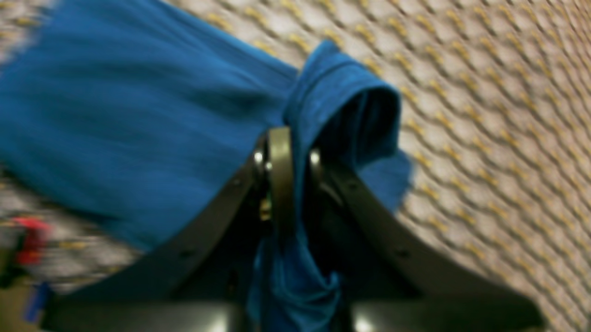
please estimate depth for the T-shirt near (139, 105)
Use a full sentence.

Along the camera's viewing axis, the T-shirt near (139, 105) is 18.2 centimeters out.

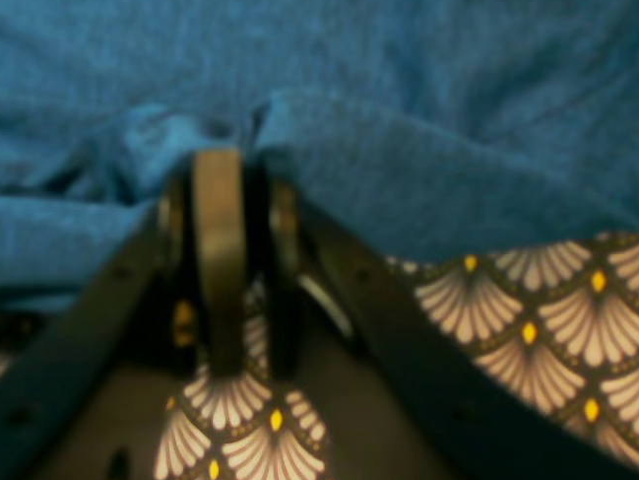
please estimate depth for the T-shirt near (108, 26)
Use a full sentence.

Along the camera's viewing axis, the T-shirt near (108, 26) is 19.7 centimeters out.

